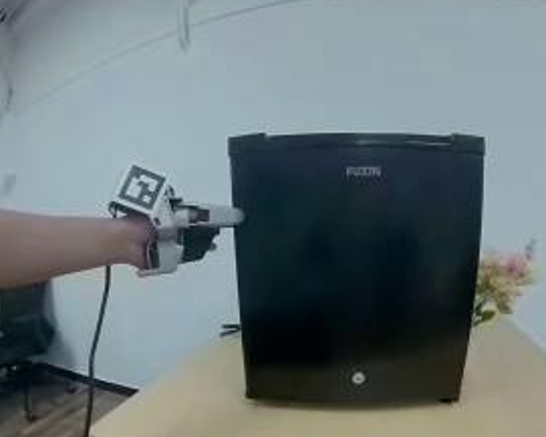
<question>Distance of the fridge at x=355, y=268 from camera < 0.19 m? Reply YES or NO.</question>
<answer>NO</answer>
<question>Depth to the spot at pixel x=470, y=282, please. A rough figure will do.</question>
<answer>0.4 m</answer>
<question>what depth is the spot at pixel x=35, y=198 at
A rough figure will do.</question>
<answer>1.9 m</answer>
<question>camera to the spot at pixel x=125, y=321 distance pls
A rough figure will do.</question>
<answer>1.7 m</answer>
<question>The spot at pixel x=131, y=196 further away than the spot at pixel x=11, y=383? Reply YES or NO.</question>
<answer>NO</answer>
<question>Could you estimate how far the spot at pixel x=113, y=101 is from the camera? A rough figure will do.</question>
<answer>1.7 m</answer>
